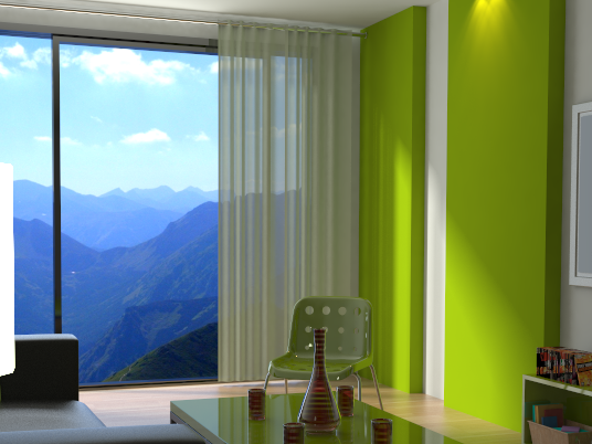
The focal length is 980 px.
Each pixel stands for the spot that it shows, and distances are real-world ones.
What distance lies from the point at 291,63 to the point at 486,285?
95.4 inches

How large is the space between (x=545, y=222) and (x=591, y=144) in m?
0.50

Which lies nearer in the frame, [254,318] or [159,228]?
[254,318]

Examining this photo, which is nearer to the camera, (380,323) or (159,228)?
(380,323)

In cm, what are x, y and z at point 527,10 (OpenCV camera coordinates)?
(126, -115, 536)

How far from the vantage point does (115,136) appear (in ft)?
42.7

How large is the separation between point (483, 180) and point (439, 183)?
0.75 meters

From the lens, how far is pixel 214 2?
21.9ft

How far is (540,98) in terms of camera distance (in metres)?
5.22

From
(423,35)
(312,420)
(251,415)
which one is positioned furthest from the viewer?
(423,35)

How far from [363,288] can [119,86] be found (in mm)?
6687

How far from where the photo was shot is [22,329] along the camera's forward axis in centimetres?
1265

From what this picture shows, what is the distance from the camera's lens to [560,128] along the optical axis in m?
5.19

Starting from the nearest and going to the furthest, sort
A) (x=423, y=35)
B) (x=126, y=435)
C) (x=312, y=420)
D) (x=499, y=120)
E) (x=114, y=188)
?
1. (x=126, y=435)
2. (x=312, y=420)
3. (x=499, y=120)
4. (x=423, y=35)
5. (x=114, y=188)

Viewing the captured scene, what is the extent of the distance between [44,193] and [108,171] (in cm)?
86

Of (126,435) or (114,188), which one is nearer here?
(126,435)

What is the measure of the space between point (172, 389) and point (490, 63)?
122 inches

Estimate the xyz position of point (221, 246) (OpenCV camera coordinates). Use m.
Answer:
(-0.53, 0.18, 7.04)

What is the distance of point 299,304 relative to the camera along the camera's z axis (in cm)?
538

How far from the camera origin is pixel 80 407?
4205mm

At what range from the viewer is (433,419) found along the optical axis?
5747mm

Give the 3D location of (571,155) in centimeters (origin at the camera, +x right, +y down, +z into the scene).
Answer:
(143, -35, 507)

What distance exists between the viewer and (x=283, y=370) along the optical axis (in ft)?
16.2
